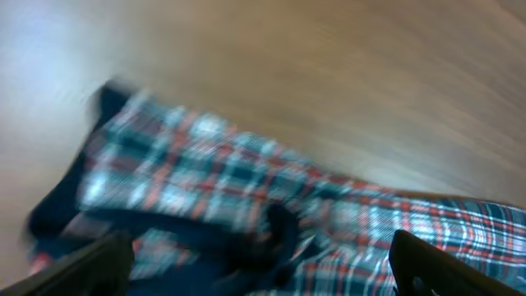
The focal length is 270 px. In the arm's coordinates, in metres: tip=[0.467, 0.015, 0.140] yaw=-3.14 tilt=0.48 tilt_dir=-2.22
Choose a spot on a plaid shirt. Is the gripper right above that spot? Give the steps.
Plaid shirt: at (230, 185)
Going straight down, the gripper lands at: (210, 172)
Gap right in the image ≈ 0.018 m
Gap up in the image ≈ -0.013 m
Image right, in the arm's axes = (cos(yaw), sin(yaw)) = (cos(-3.14), sin(-3.14)) = (-1.000, -0.002)
Image up, in the arm's axes = (-sin(yaw), cos(yaw)) = (0.002, -1.000)
Move = gap right × image right + gap up × image up = 0.018 × (-1.000, -0.002) + (-0.013) × (0.002, -1.000) = (-0.018, 0.013) m
Target = tip + move = (0.467, 0.015) + (-0.018, 0.013) = (0.449, 0.028) m
Distance to move = √((-0.018)² + 0.013²) = 0.022 m
Lined up (within 0.02 m)? 0.022 ≥ 0.02, so no
